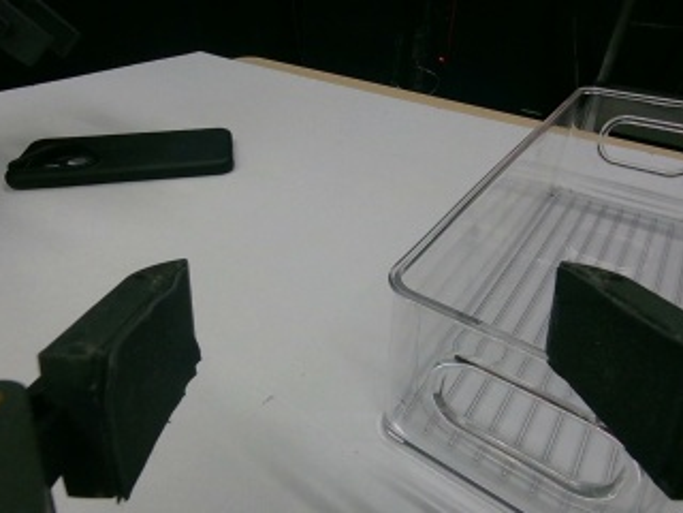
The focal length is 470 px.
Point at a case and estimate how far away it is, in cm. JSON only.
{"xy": [120, 157], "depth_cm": 35.9}
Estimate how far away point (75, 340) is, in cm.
6.4
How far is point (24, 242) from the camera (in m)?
0.282
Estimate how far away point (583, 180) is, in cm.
33.1
